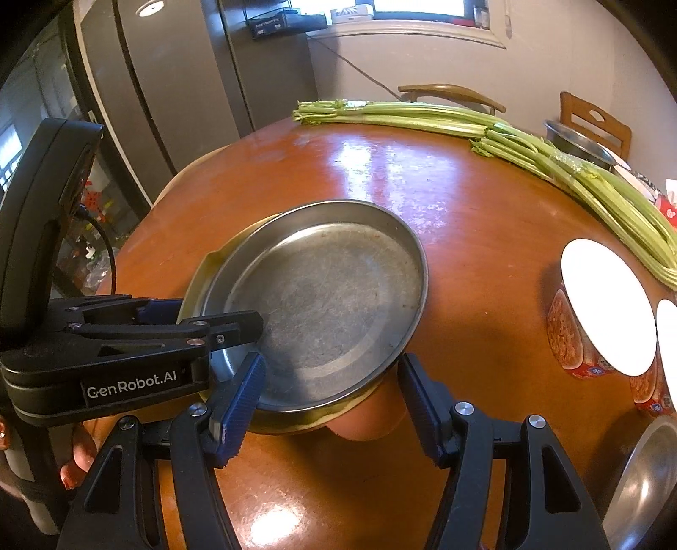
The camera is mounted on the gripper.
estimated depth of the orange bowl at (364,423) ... 109 millimeters.
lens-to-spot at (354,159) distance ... 324 millimeters.
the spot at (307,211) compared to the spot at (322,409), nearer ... The spot at (322,409).
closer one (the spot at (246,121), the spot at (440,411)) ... The spot at (440,411).
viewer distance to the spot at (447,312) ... 171 millimeters.
